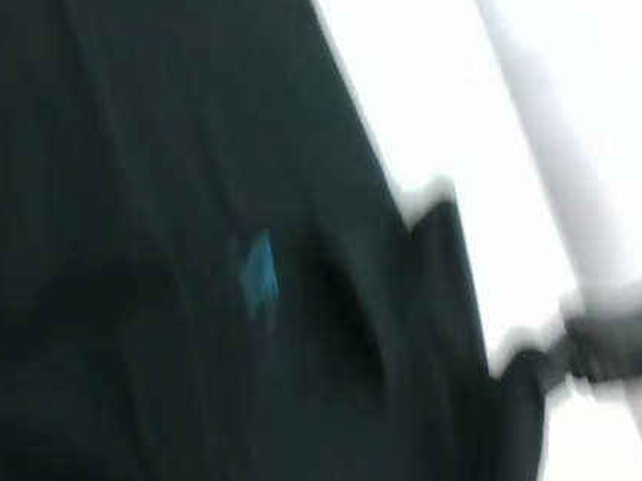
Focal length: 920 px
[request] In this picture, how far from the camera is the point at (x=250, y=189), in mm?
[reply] 432 mm.
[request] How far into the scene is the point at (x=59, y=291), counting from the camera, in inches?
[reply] 11.9 in.
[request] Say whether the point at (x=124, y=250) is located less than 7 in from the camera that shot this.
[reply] No.
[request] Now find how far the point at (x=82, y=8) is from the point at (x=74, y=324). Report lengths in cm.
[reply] 14.2 cm.
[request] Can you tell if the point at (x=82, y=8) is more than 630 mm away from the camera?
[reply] No.
